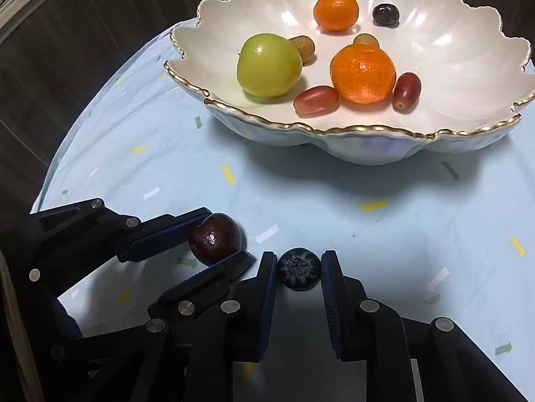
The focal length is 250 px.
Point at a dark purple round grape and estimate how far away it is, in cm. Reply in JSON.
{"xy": [298, 266], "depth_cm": 11.5}
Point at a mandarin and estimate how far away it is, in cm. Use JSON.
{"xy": [363, 73], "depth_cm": 13.9}
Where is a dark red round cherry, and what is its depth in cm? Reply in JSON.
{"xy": [216, 237], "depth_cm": 12.0}
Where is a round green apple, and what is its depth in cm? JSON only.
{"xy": [268, 68], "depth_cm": 14.5}
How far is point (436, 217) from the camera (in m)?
0.13
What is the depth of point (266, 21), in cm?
21.8
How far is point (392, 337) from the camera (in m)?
0.06
